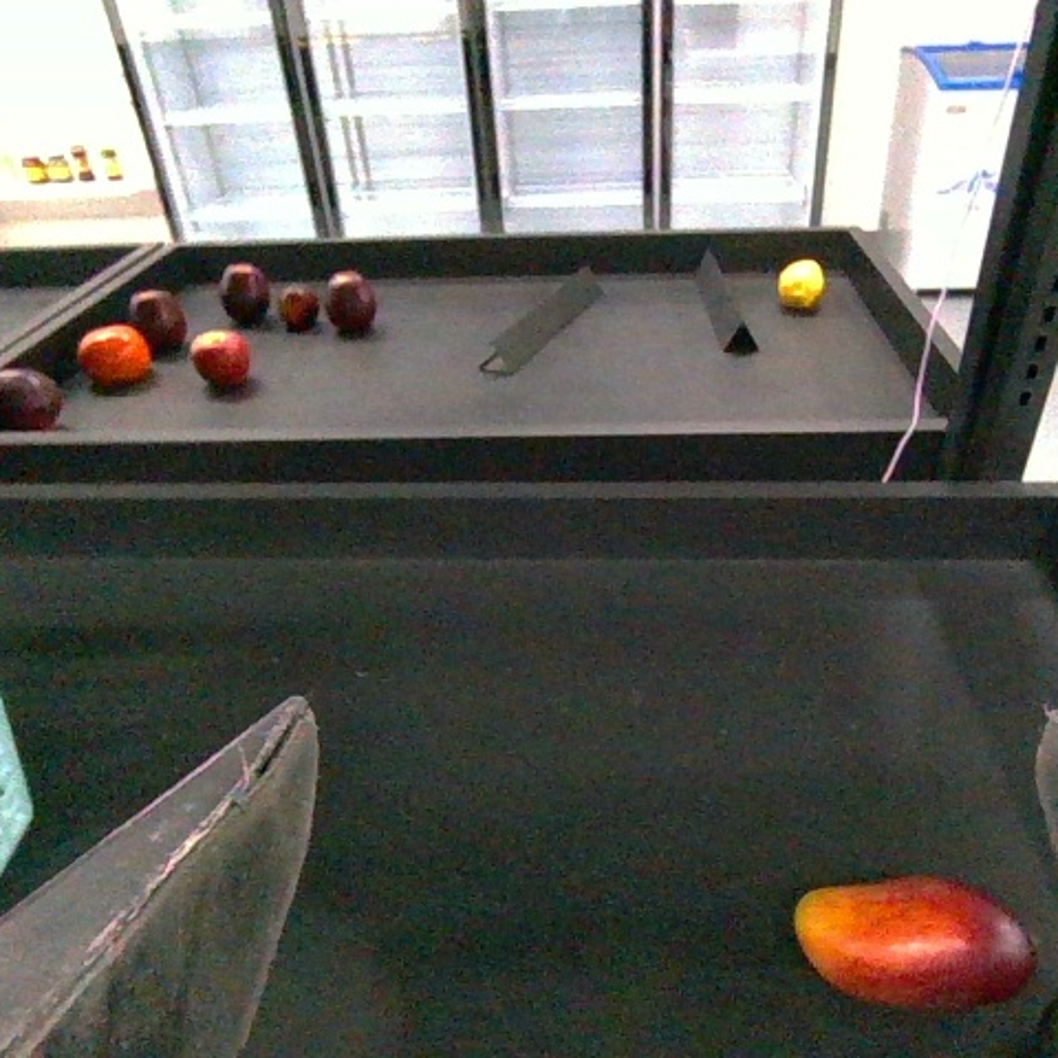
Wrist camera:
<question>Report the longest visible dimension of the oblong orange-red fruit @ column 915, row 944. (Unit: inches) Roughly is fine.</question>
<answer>5 inches</answer>
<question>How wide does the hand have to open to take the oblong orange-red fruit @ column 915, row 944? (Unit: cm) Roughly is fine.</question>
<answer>7 centimeters</answer>
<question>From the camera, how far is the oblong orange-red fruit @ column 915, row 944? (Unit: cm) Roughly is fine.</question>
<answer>46 centimeters</answer>
